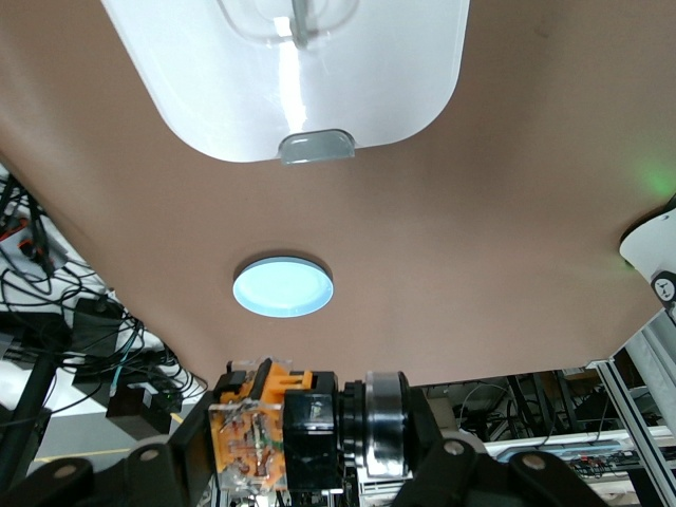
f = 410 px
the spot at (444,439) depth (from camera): 11.5 centimetres
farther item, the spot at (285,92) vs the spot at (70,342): the spot at (70,342)
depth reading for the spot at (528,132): 54.5 centimetres
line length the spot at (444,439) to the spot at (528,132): 53.1 centimetres
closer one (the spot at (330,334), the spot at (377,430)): the spot at (377,430)
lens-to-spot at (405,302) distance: 86.1 centimetres
